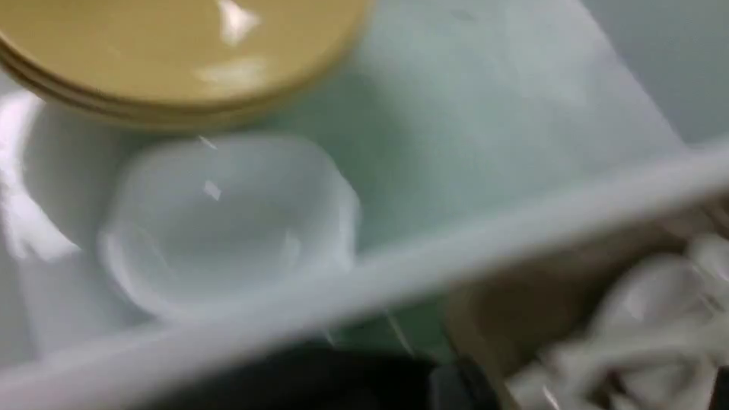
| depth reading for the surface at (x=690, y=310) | 409 millimeters |
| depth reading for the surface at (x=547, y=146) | 494 millimeters |
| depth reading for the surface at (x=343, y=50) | 384 millimeters |
